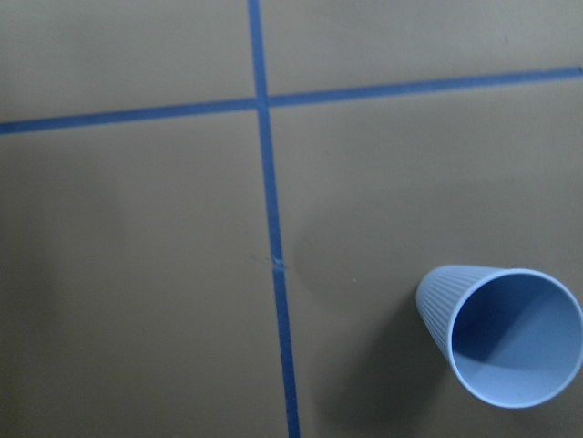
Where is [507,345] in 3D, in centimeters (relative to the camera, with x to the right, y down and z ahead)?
(15.4, 8.9, 30.3)

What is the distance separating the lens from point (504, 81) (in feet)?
1.138

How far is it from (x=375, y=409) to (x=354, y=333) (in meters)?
0.066

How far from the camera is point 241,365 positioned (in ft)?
1.156

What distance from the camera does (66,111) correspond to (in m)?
0.345

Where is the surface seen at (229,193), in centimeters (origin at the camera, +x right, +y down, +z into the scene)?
(-5.2, -2.3, 34.8)

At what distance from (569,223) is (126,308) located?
1.229 ft

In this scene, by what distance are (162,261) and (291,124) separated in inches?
6.07

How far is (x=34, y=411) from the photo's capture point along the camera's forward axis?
35.2cm

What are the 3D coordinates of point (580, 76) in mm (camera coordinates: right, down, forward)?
(238, -120, 348)

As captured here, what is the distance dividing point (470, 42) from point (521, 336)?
23.2cm

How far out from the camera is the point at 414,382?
0.354 metres

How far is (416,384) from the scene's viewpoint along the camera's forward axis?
1.161 ft

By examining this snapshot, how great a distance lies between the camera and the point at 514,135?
1.143 feet

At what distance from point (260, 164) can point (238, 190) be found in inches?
1.10

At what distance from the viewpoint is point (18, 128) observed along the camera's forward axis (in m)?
0.345

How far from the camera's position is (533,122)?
0.348 metres

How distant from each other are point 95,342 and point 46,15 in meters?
0.270
